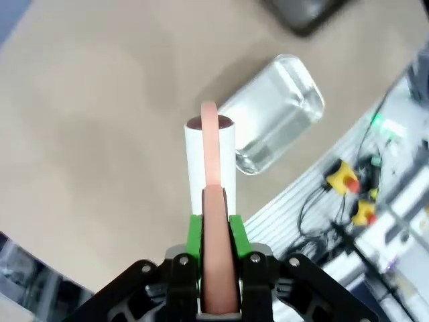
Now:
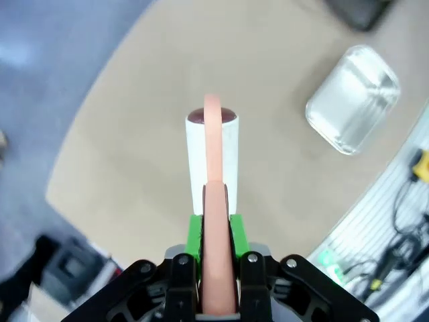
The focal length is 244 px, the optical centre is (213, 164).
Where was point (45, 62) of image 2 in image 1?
out of view
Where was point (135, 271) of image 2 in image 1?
on the gripper
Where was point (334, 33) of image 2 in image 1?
[264, 33]
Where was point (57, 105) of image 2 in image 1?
out of view
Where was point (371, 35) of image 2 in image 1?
[310, 42]
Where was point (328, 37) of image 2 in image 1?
[254, 36]
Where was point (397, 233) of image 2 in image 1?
[301, 235]
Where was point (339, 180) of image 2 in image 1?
[238, 192]
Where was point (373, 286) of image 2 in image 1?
hidden
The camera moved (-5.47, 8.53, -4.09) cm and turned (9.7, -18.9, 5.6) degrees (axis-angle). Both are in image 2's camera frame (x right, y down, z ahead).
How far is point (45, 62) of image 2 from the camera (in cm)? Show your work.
Match in image 1: out of view, so can't triangulate
Depth by eye ~ 128.2 cm
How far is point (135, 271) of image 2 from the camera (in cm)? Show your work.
Match in image 1: it moves with the camera, so can't triangulate
Depth by eye ~ 9.8 cm
